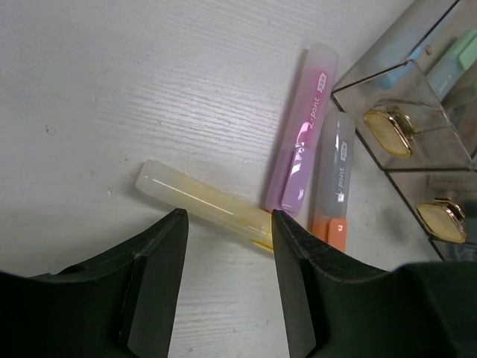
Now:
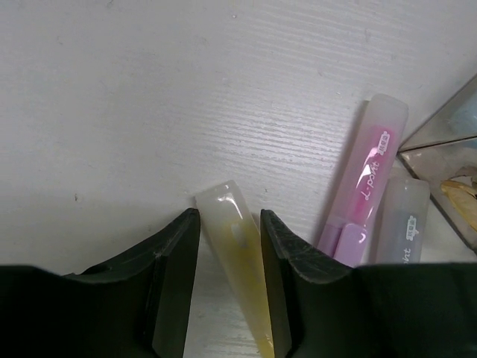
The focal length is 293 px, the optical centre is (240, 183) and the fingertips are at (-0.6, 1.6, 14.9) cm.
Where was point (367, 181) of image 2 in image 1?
[310, 113]
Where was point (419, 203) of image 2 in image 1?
[348, 131]
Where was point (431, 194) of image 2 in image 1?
[355, 126]
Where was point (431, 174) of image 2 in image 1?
[356, 109]
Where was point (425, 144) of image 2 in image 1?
[352, 82]
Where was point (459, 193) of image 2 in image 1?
[377, 119]
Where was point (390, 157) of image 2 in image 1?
[327, 95]
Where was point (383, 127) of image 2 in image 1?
[321, 69]
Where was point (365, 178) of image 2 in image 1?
[309, 111]
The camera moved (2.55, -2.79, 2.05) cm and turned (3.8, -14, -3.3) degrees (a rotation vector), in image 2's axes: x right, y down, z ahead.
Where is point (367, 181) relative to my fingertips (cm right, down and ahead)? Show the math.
In image 1: (310, 113)
Lens distortion: small
Without the rotation = (310, 113) rotated by (-3.8, 14, 3.3) degrees = (394, 134)
Shift in y = 134 - 181 = -47 px
Pixels from centre = 134 - 183 = -49 px
Depth = (focal length · move down - pixels from centre · move ahead) / shift = (293 · (-2.79) - (-49) · 2.05) / (-47) = (-817.47 - (-100.45)) / (-47) = -717.02 / (-47) = 15.3 cm
Right of the camera = (x - centre x) · depth / focal length = (367 - 240) · 15.3 / 293 = 6.6 cm
Down from the camera = (y - centre y) · depth / focal length = (181 - 183) · 15.3 / 293 = -0.1 cm
From the fingertips = (right, down, depth) - fingertips = (6.6, -0.1, 15.3) - (-0.6, 1.6, 14.9) = (7.2, -1.7, 0.4) cm
Between the fingers? no
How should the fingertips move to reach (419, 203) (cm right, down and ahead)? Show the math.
In image 1: (348, 131)
Lens distortion: small
Without the rotation = (348, 131) rotated by (-3.8, 14, 3.3) degrees = (441, 155)
Shift in y = 155 - 203 = -48 px
Pixels from centre = 155 - 183 = -28 px
Depth = (focal length · move down - pixels from centre · move ahead) / shift = (293 · (-2.79) - (-28) · 2.05) / (-48) = (-817.47 - (-57.4)) / (-48) = -760.07 / (-48) = 15.8 cm
Right of the camera = (x - centre x) · depth / focal length = (419 - 240) · 15.8 / 293 = 9.7 cm
Down from the camera = (y - centre y) · depth / focal length = (203 - 183) · 15.8 / 293 = 1.1 cm
From the fingertips = (right, down, depth) - fingertips = (9.7, 1.1, 15.8) - (-0.6, 1.6, 14.9) = (10.3, -0.5, 0.9) cm
Between the fingers? no
